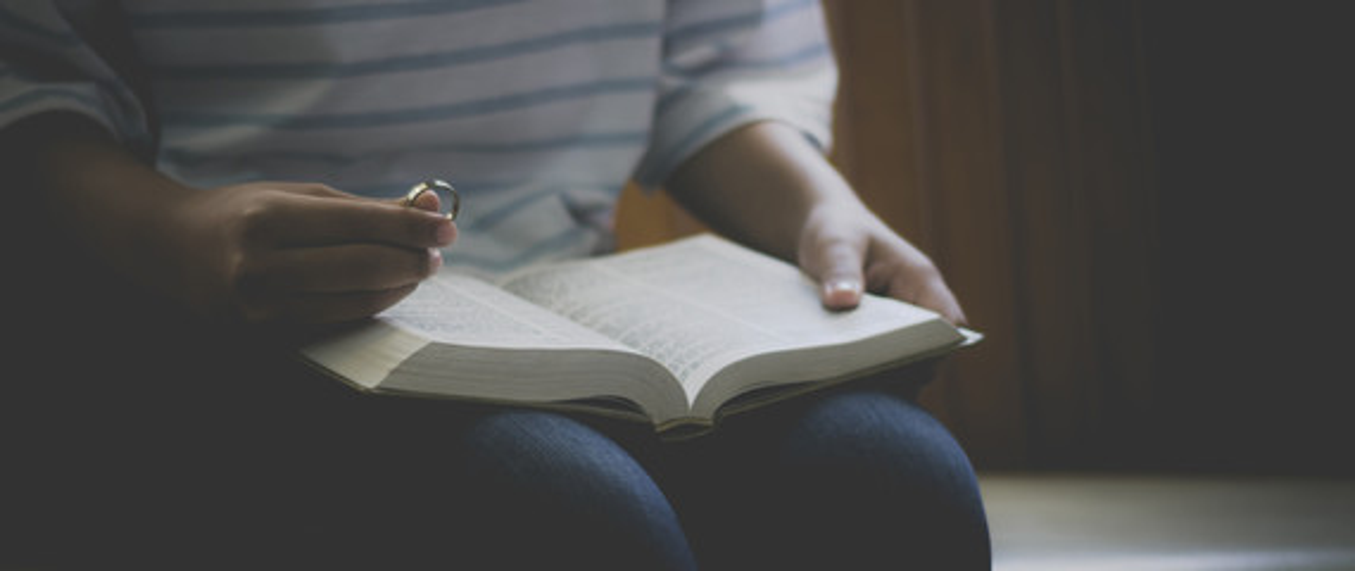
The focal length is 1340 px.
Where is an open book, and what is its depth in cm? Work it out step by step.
Location: (631, 336)
Edges: (303, 350), (973, 336)
Size in pixels = √((973 - 303)² + (350 - 336)²) = 670 px
Physical size ≈ 28.0 cm
Distance = focal length · physical size / size in pixels = 1340 · 28.0 / 670 = 56.0 cm
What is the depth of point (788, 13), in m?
0.834
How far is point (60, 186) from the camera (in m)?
0.571
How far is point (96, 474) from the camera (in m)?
0.572
